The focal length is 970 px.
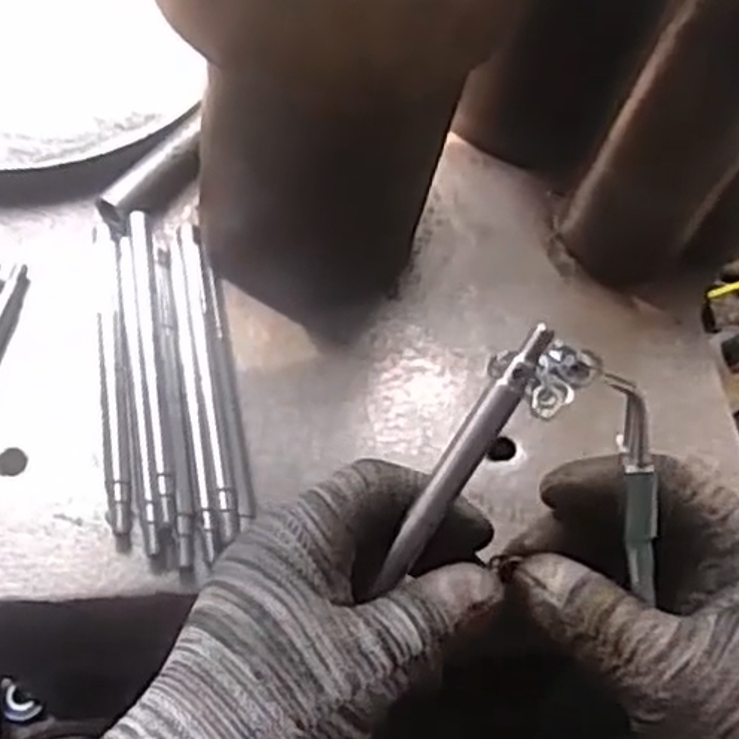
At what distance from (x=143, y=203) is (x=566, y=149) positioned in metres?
0.229

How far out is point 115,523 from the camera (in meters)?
0.411

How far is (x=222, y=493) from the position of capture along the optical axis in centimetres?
41.3

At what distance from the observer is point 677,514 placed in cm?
32.9

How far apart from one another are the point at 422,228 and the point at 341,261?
0.094m

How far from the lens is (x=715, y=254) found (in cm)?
52.8

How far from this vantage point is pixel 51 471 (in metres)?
0.423

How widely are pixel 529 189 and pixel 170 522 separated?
0.906 ft

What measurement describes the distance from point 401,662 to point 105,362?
215 mm

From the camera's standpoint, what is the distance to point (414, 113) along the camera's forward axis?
389 millimetres

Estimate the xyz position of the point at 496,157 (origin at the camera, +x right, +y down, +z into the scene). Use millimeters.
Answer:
(69, -119, 555)

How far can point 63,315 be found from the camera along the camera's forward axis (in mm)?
456

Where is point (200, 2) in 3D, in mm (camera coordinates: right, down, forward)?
(-60, -129, 336)

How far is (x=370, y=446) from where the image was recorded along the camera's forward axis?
455mm

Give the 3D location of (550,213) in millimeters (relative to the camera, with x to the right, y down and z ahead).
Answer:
(96, -85, 543)

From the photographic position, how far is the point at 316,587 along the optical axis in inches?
12.41

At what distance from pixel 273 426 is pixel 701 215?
235 millimetres
